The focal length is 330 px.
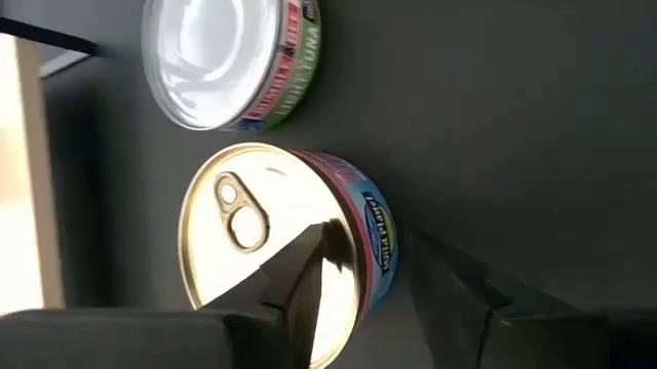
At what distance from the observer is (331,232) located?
0.348 ft

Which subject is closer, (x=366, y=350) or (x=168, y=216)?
(x=366, y=350)

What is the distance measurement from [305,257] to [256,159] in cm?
5.2

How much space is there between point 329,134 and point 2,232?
0.275m

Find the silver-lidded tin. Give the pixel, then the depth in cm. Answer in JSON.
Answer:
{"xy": [231, 62], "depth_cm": 13.6}

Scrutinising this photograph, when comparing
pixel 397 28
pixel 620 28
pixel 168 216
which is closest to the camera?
pixel 620 28

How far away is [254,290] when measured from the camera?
6.4 centimetres

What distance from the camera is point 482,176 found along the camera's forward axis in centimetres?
12.0

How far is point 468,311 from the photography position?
64 mm

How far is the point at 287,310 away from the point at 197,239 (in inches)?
3.59

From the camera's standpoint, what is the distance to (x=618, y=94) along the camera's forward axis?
0.099 meters

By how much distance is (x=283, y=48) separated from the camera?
0.129 metres

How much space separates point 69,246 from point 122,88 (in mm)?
164

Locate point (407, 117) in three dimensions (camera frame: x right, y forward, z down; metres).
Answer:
(0.030, 0.133, -0.028)

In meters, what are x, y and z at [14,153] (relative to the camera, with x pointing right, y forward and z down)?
(-0.221, 0.230, -0.024)

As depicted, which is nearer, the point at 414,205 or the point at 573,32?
the point at 573,32

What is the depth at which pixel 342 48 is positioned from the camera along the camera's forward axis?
14.6 cm

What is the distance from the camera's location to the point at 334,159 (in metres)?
0.135
